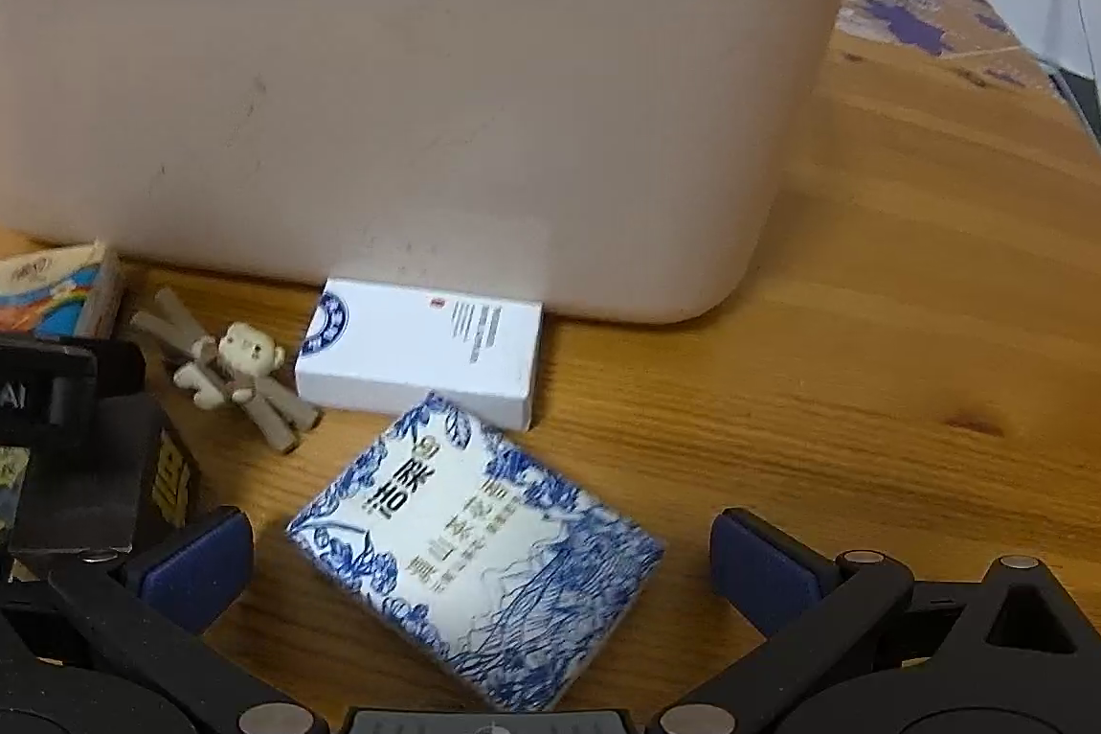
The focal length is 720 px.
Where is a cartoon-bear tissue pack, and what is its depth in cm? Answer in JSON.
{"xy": [47, 290], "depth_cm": 18.6}
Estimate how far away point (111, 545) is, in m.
0.123
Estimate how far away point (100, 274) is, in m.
0.197
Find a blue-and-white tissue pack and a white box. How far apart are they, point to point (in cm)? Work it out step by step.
Blue-and-white tissue pack: pixel (476, 548), depth ≈ 13.5 cm
White box: pixel (420, 346), depth ≈ 17.9 cm
Gap in the image plane ≈ 4.2 cm
Depth gap = 17.9 − 13.5 = 4.4 cm
Distance = √(gap in the image plane² + depth gap²) = √(4.2² + 4.4²) = 6.1 cm
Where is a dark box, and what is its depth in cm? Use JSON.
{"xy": [114, 481], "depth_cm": 13.3}
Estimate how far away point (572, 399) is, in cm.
18.6
